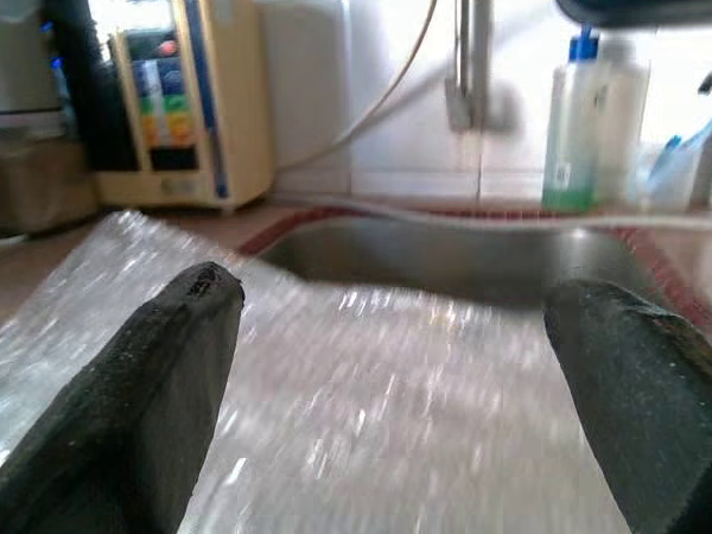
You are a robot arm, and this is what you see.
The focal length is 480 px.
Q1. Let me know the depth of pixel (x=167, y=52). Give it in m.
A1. approximately 0.544 m

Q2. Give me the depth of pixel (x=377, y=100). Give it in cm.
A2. approximately 66.1 cm

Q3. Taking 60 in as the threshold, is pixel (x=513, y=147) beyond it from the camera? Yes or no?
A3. no

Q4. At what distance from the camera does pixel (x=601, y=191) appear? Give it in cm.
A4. approximately 62.6 cm

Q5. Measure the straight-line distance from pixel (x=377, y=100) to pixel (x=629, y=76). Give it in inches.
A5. approximately 12.4 in

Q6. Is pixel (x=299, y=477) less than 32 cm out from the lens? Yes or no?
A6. yes

